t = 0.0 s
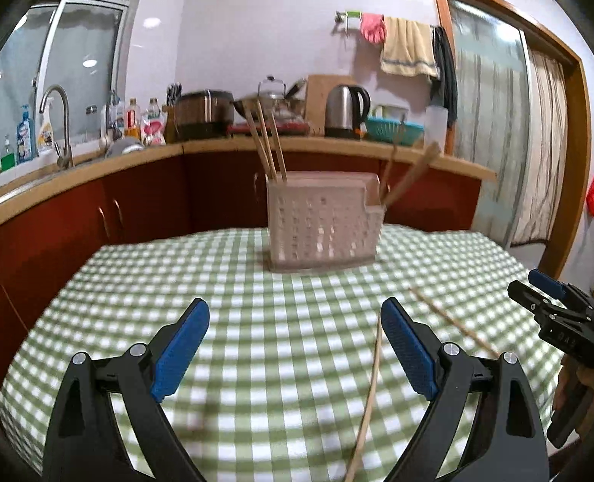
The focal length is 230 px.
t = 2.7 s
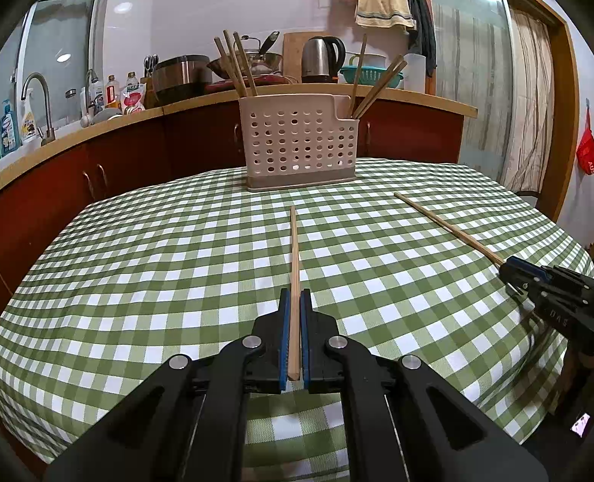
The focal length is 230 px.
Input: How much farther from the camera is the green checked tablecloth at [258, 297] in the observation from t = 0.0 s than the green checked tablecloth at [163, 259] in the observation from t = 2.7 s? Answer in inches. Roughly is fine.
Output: 4
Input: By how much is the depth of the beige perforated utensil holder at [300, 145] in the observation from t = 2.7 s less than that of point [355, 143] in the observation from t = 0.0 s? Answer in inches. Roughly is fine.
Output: 13
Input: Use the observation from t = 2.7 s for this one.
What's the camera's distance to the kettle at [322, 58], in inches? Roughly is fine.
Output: 27
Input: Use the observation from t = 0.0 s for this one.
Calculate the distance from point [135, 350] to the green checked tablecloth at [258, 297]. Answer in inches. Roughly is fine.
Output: 10
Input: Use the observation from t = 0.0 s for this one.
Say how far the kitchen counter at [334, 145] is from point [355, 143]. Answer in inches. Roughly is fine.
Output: 3
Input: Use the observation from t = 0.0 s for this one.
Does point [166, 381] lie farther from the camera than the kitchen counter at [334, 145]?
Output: Nope.
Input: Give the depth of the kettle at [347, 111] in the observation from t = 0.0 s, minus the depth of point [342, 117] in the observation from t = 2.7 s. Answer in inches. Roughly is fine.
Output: 17
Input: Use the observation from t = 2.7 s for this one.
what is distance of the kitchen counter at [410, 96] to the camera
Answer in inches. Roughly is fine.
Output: 21
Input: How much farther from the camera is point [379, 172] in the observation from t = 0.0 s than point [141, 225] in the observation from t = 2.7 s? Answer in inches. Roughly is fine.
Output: 15
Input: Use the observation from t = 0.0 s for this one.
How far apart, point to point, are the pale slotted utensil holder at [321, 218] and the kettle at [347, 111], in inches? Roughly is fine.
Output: 26
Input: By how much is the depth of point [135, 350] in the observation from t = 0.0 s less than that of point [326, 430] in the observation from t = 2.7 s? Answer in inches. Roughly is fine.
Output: 1
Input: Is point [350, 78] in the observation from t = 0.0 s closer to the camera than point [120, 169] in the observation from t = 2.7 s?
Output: Nope.
